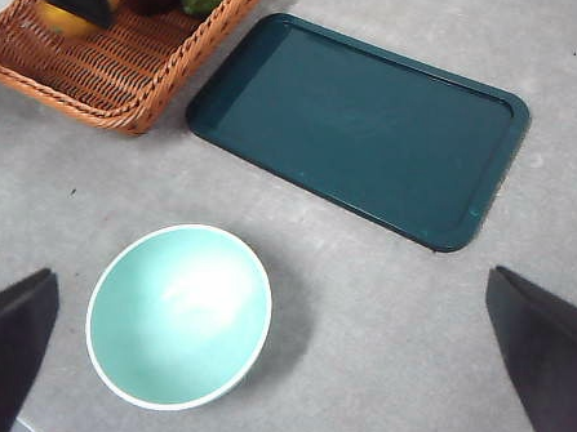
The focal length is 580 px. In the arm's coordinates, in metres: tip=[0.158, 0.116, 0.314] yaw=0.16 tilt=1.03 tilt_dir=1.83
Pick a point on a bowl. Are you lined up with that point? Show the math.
Bowl: at (180, 316)
Where the gripper would land if it went straight down: below the image
Error right in the image ≈ -0.113 m
Error up in the image ≈ 0.110 m
Image right, in the arm's axes = (cos(yaw), sin(yaw)) = (cos(0.16), sin(0.16)) = (0.987, 0.159)
Image up, in the arm's axes = (-sin(yaw), cos(yaw)) = (-0.159, 0.987)
Move = error right * image right + error up * image up = -0.113 * (0.987, 0.159) + 0.110 * (-0.159, 0.987) = (-0.129, 0.091) m
New position = tip + move = (0.158, 0.116) + (-0.129, 0.091) = (0.029, 0.207) m
Distance to move = sqrt((-0.129)^2 + 0.091^2) = 0.158 m
Lined up (within 0.02 m)? 0.158 >= 0.02, so no
